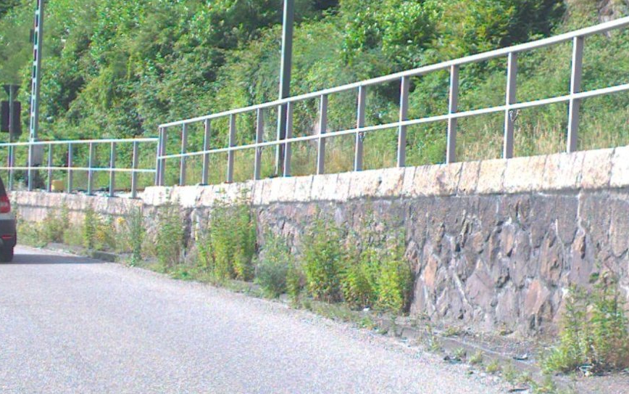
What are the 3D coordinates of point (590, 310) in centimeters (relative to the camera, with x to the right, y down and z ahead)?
(201, 82, 1804)

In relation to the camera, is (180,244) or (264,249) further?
(180,244)

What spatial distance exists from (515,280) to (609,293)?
15.9 feet

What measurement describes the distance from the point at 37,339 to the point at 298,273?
643 centimetres

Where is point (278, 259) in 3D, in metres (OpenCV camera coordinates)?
(-0.42, 0.73, 29.06)

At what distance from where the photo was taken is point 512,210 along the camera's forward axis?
2267 centimetres

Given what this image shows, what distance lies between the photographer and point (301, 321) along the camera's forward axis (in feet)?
84.2

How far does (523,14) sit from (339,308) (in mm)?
27924

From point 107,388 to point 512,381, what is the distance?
9.78 ft

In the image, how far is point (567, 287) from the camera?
2082cm

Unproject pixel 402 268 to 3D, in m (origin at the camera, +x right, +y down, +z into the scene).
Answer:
(0.91, 0.73, 25.70)

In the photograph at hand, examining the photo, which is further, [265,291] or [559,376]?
[265,291]

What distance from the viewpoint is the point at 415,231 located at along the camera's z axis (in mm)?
25139

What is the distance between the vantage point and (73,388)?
59.8 feet

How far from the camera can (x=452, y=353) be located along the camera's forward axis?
2100 centimetres

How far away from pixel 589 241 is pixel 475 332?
1702 millimetres

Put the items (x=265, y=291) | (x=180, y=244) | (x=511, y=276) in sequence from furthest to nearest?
1. (x=180, y=244)
2. (x=265, y=291)
3. (x=511, y=276)

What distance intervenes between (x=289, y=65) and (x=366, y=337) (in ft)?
142

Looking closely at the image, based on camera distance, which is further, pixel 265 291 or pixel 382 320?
pixel 265 291

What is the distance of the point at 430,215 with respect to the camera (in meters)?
25.3

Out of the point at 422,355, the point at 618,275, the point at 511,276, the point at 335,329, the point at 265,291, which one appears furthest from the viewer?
the point at 265,291

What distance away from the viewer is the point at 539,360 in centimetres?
1886

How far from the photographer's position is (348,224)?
27252 mm
